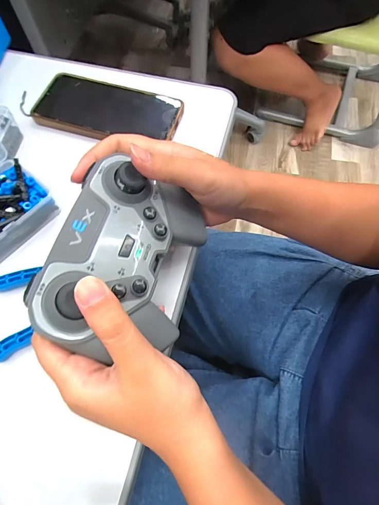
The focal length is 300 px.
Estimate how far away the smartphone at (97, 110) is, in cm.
33.9
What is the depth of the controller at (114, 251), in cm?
21.9
